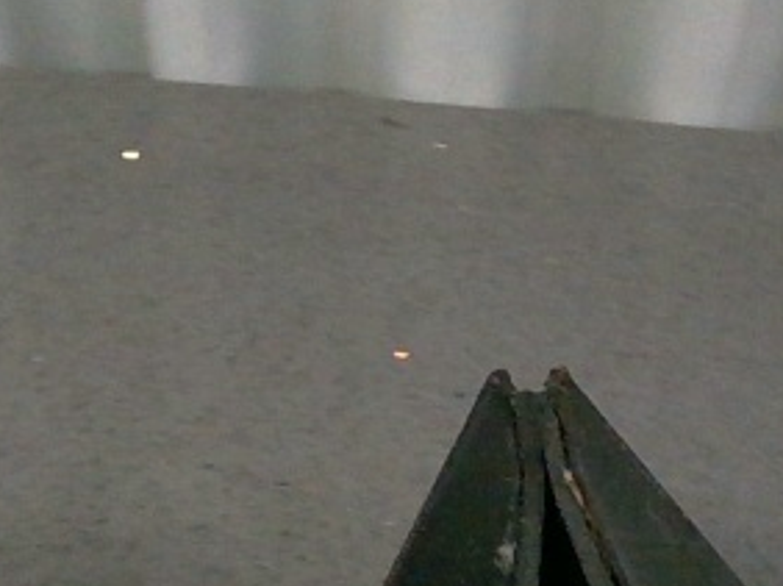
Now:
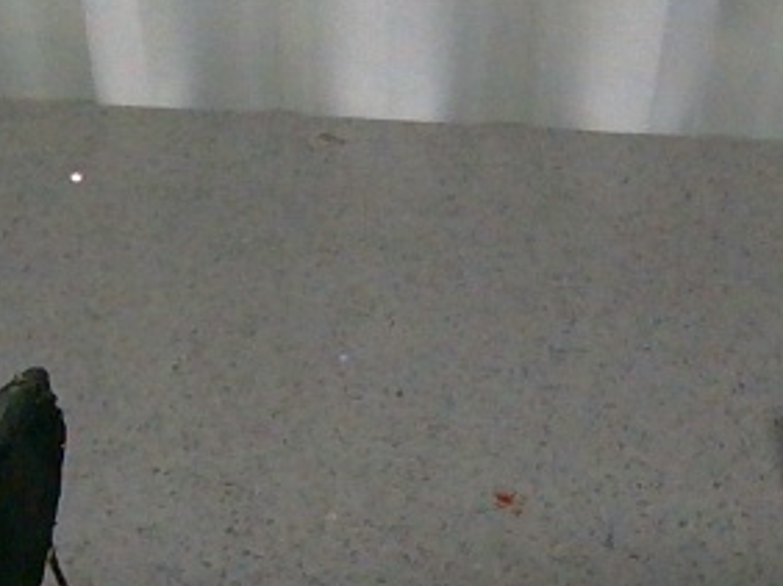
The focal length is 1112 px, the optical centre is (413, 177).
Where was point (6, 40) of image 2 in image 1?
[63, 11]
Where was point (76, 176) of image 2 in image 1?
[131, 153]
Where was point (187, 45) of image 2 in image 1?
[245, 23]
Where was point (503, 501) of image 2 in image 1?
hidden
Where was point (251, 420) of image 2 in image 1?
[306, 417]
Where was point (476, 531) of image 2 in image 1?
hidden
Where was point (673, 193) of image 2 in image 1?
[742, 192]
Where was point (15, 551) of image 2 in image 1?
on the gripper
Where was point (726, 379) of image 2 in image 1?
out of view
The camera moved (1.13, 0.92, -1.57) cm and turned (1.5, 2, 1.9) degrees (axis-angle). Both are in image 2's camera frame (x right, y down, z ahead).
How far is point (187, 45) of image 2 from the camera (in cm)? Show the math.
In image 1: (245, 23)
Lens distortion: small
With the camera's turn undone = (245, 23) rotated by (-1.5, -2, -1.9) degrees = (201, 58)
Parallax in x = 201 - 187 = 14 px
Pixels from centre = 201 - 413 = -212 px
Depth = (focal length * move right - pixels from centre * move ahead) / parallax = (1112 * 1.13 - (-212) * (-1.57)) / 14 = (1256.56 - 332.84) / 14 = 923.72 / 14 = 66.0 cm
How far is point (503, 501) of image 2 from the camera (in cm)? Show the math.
In image 1: hidden, so can't triangulate
Depth by eye ~ 41.1 cm
